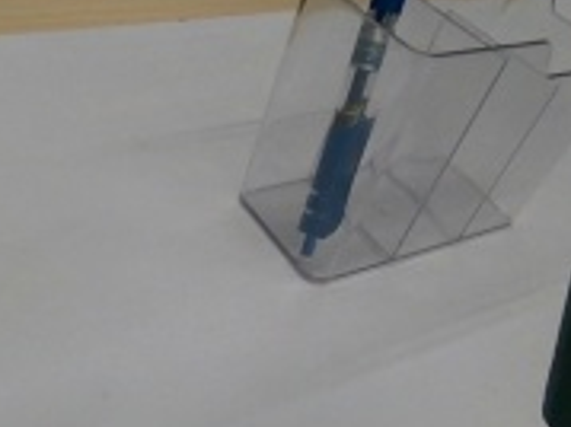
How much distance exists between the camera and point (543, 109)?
287 mm

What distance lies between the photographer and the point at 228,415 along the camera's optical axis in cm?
22.3

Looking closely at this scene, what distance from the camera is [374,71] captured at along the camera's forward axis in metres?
0.23

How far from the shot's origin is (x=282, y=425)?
22.6 centimetres

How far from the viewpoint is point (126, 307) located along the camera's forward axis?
24.6cm

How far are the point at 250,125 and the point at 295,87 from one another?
9.3 centimetres

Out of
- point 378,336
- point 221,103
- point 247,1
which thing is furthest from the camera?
point 247,1

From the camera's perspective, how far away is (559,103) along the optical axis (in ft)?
0.95

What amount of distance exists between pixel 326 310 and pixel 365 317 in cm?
1.6

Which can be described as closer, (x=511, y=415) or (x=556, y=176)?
(x=511, y=415)

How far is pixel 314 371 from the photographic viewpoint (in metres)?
0.25

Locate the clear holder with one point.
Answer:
(451,138)

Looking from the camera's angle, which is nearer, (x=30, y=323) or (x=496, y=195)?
(x=30, y=323)

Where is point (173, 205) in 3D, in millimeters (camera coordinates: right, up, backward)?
(-48, 3, -296)

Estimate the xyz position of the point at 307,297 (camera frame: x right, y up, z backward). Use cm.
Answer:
(0.8, -3.3, -27.5)

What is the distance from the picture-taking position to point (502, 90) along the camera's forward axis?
25.9 cm

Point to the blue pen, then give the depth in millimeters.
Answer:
[358, 90], 241 millimeters

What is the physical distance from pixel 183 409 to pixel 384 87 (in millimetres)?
122

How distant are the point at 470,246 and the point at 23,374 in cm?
20.8
